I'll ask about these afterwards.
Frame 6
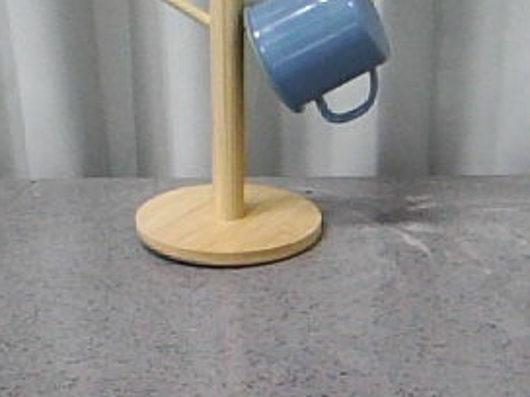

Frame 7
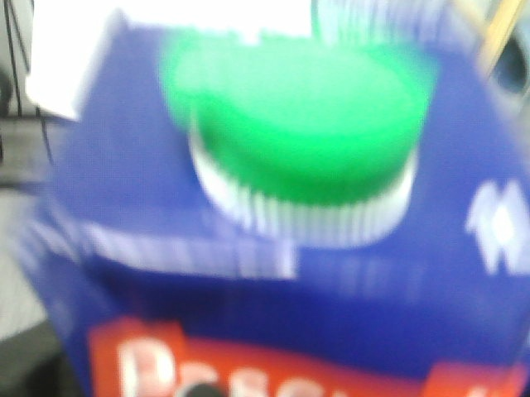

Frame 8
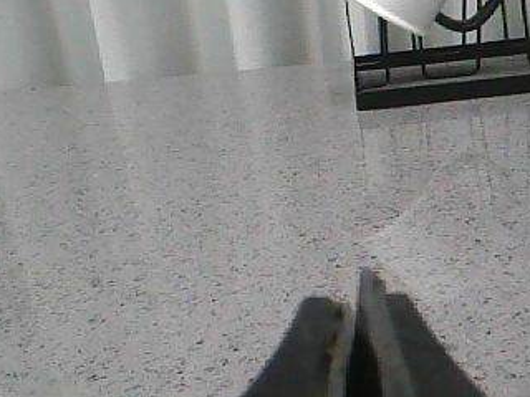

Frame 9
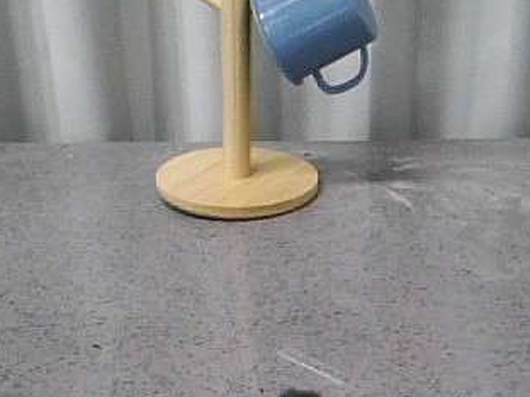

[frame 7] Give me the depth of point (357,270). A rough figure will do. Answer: About 82 millimeters from the camera.
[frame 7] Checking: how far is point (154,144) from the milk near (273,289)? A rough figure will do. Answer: 60 millimeters
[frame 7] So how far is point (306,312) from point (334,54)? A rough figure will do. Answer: ~90 millimeters
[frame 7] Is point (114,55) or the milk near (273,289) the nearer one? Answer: the milk near (273,289)
